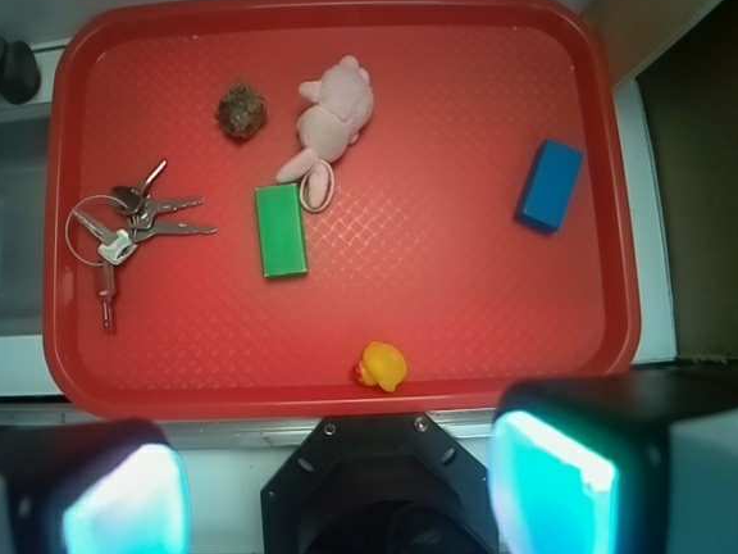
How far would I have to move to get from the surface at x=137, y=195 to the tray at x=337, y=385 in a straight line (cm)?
19.5 centimeters.
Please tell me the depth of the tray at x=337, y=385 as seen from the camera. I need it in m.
0.290 meters.
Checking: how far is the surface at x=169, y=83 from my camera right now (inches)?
12.1 inches.
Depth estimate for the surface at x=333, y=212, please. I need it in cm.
30.5 centimeters.
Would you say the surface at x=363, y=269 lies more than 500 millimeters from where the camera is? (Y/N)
N.
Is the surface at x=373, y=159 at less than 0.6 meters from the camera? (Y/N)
Y.
